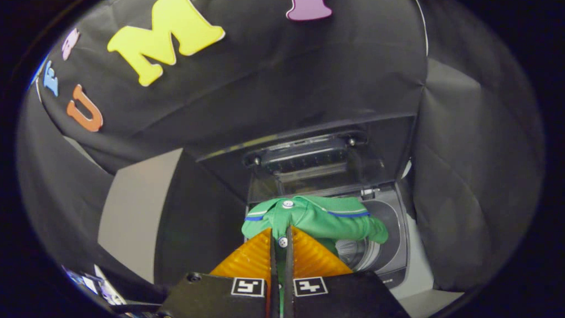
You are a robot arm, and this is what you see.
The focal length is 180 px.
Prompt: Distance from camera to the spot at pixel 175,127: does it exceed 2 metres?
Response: no

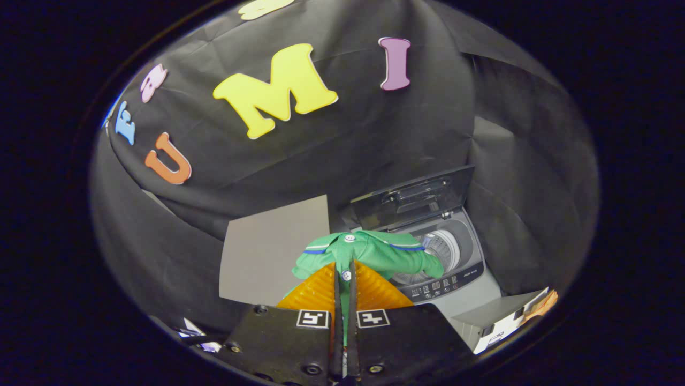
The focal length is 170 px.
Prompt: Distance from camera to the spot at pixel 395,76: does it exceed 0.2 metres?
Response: yes

